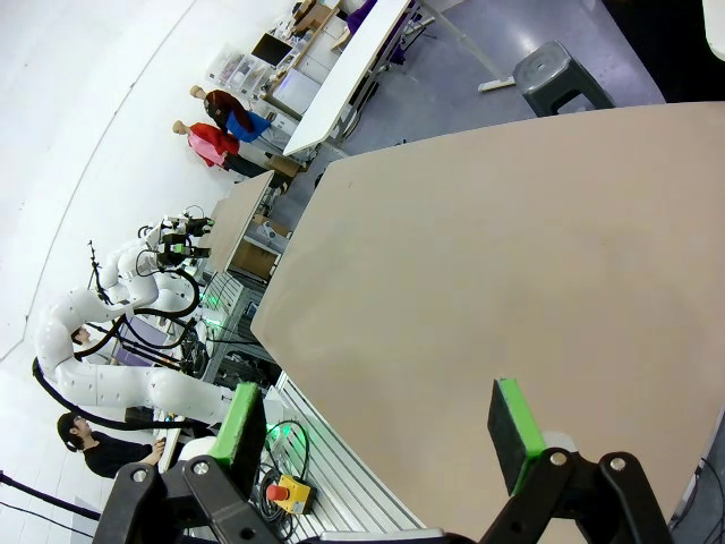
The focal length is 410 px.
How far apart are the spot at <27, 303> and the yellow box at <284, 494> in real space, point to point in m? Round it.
4.3 meters or so.
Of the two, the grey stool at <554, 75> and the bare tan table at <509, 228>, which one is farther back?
The grey stool sits farther back.
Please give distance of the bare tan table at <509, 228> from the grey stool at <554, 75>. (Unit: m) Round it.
1.1 meters
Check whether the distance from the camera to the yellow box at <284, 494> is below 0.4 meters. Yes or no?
no
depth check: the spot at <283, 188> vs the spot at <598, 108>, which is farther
I think the spot at <283, 188>.
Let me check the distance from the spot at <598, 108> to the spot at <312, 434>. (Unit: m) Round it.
approx 1.5 meters
